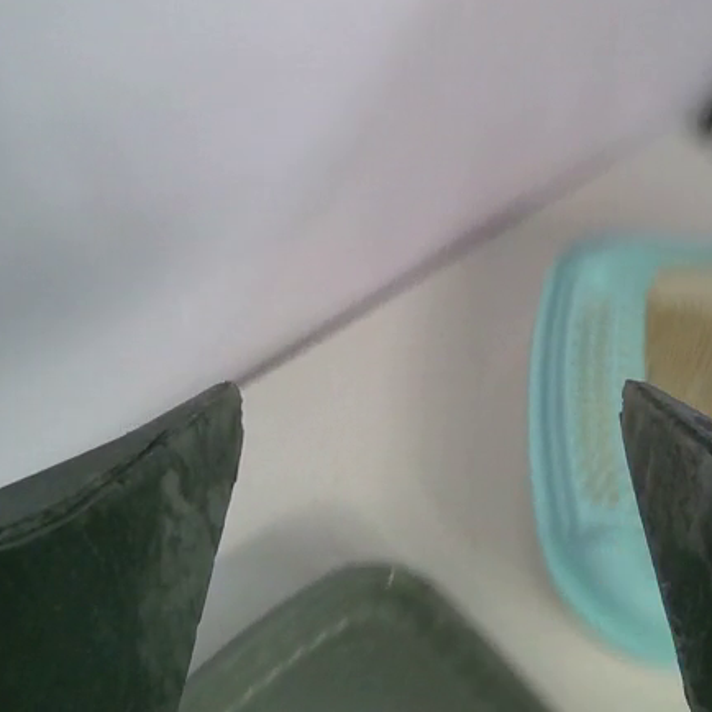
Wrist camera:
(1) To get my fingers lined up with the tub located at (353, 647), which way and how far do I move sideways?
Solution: 2.2 in to the left
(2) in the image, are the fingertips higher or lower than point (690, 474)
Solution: higher
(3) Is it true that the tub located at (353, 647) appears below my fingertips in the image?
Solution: yes
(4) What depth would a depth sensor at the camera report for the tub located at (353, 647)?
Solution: 16.6 in
